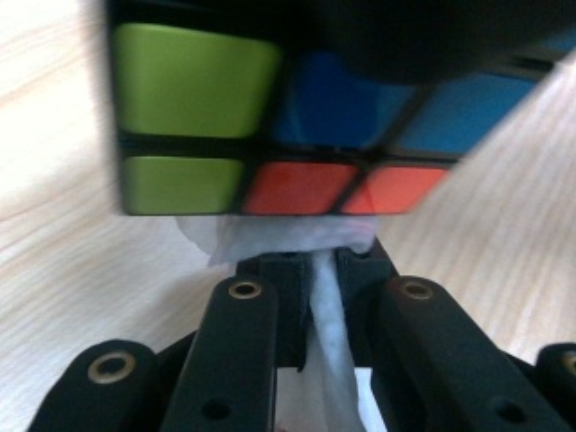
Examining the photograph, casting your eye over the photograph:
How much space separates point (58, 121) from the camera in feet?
0.510

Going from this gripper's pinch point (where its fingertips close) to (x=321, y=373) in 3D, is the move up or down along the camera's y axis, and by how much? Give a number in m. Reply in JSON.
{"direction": "down", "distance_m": 0.028}

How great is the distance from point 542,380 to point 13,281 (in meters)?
0.138

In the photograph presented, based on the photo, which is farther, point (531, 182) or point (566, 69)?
point (566, 69)

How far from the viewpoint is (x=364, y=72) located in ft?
0.114

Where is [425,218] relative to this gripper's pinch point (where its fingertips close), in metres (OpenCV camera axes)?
(0.049, -0.005, 0.045)

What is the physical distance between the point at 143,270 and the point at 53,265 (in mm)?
29

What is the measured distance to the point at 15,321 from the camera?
111mm

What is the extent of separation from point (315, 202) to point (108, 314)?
88 mm

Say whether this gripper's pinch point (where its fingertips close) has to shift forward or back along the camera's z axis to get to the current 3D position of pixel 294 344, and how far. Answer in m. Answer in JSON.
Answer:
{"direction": "back", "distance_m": 0.025}

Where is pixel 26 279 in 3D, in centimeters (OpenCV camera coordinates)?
(-8.3, 2.0, 11.8)

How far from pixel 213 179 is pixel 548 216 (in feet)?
0.554

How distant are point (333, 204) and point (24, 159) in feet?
0.446

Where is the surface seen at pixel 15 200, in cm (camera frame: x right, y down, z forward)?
(-9.7, -0.5, 13.3)

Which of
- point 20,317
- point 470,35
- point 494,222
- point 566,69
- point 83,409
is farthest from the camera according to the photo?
point 566,69

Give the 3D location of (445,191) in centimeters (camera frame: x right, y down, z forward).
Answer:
(6.6, -1.0, 16.8)

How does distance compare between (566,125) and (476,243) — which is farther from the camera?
(566,125)

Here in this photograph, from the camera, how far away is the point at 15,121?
0.152m

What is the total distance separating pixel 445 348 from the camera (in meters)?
0.062

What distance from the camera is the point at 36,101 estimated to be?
16.0 centimetres

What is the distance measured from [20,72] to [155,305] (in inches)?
5.10

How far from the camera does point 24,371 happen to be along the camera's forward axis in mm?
104

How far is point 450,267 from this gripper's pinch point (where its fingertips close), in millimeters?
66

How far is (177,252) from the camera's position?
13.2cm

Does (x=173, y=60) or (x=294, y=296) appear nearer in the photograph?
(x=173, y=60)

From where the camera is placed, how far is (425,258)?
5.80 inches

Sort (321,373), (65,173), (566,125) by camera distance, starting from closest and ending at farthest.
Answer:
(321,373)
(65,173)
(566,125)
